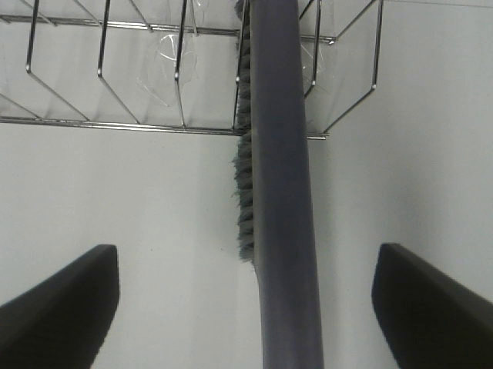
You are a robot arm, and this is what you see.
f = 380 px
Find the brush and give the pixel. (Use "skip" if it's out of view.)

column 281, row 193

